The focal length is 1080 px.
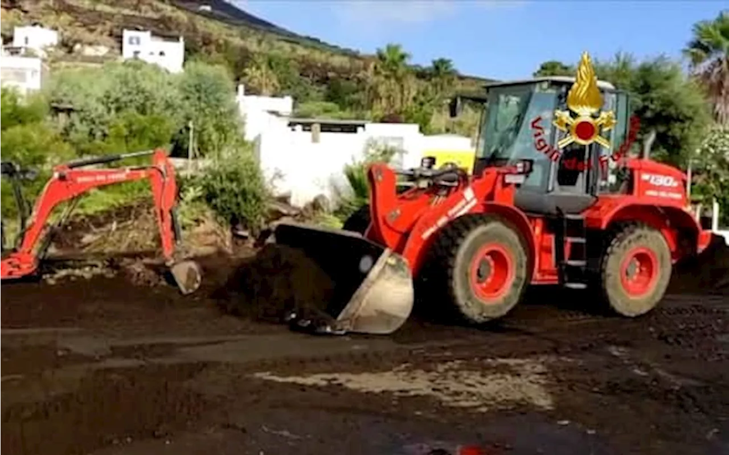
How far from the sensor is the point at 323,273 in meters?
10.4

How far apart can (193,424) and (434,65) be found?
5680 cm

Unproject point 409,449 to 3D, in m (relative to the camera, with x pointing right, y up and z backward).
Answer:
(0.26, -1.29, -6.26)

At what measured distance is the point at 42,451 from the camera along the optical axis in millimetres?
5953

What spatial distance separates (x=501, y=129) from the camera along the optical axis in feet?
37.9

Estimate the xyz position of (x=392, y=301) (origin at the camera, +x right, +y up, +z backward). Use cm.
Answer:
(25, -65, -950)

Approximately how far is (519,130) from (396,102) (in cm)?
3563

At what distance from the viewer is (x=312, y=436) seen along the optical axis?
255 inches

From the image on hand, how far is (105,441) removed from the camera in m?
6.14

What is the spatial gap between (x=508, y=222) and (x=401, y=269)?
4.65 feet

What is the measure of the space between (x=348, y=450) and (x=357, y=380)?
1776 millimetres

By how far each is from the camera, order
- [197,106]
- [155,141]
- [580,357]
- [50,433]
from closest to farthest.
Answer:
[50,433]
[580,357]
[155,141]
[197,106]

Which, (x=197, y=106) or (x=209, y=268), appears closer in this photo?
(x=209, y=268)

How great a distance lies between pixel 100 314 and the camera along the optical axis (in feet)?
34.2

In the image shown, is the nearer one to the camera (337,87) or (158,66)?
(158,66)

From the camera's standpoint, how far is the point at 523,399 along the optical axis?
7621 mm

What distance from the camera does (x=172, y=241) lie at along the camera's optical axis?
1209 centimetres

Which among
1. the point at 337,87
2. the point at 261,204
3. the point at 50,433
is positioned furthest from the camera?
the point at 337,87

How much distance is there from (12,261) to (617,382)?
6.29 metres

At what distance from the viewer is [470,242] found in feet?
32.4

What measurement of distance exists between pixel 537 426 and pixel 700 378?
224cm

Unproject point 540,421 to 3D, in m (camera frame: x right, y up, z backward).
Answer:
(1.15, -1.27, -7.02)

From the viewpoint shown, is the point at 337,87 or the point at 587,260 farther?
the point at 337,87
